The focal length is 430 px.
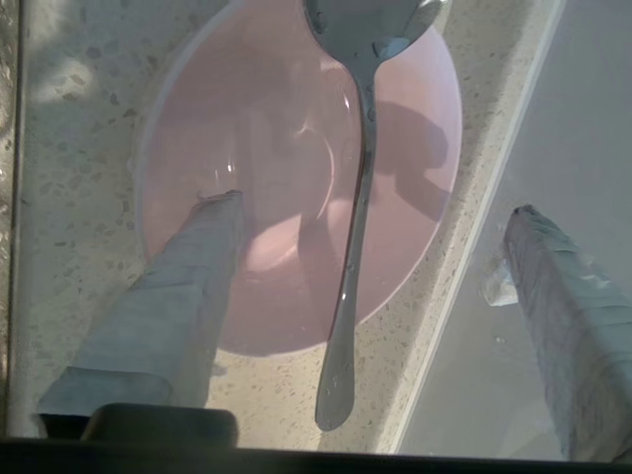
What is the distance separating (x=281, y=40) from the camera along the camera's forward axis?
0.149 metres

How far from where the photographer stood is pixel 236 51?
14.2 centimetres

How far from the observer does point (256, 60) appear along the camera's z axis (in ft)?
0.486

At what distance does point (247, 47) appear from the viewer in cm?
14.4
